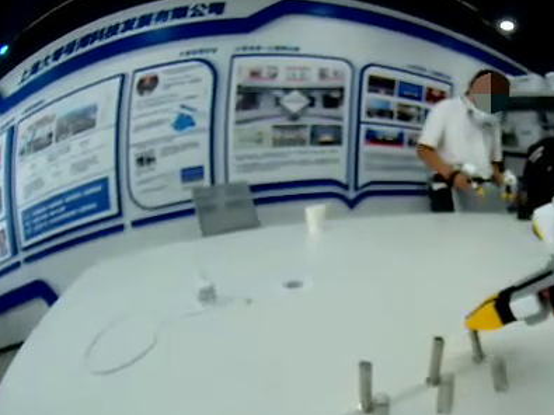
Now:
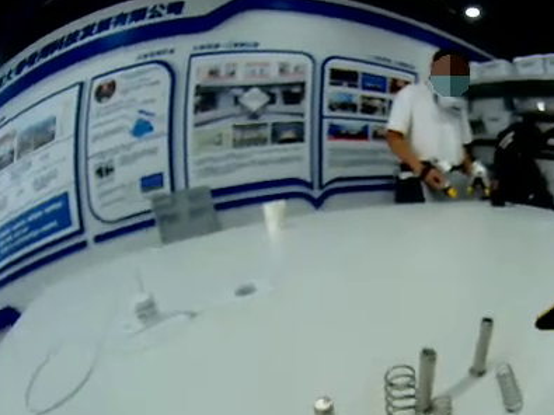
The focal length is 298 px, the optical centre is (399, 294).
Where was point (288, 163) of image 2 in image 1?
[325, 164]
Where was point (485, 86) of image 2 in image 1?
[519, 99]
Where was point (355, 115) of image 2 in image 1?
[391, 122]
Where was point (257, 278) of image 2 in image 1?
[304, 274]
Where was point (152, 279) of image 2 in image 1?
[207, 268]
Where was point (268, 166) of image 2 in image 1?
[306, 166]
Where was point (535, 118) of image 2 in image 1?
out of view
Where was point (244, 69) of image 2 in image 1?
[285, 72]
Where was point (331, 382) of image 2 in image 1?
[366, 358]
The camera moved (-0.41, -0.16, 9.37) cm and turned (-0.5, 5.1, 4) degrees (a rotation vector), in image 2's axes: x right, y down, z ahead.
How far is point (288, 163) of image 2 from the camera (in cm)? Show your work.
Match in image 1: (325, 164)
Lens distortion: too large to triangulate
Depth ≈ 194.8 cm
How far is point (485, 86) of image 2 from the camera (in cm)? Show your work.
Match in image 1: (519, 99)
Lens distortion: too large to triangulate
Depth ≈ 214.1 cm
